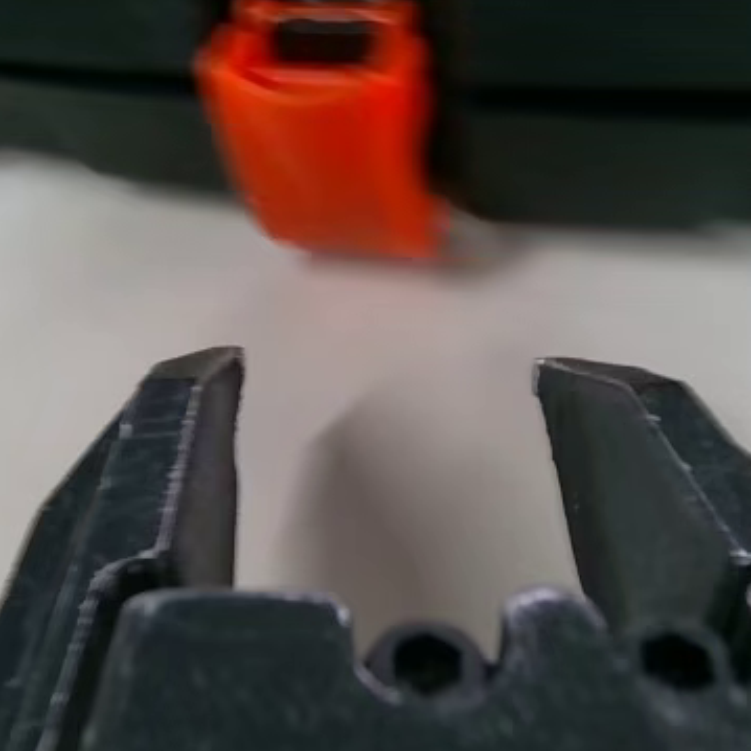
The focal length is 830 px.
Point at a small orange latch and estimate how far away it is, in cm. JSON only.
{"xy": [314, 86], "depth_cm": 10.8}
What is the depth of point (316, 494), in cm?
11.7
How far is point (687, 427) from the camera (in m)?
0.076
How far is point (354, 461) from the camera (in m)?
0.119
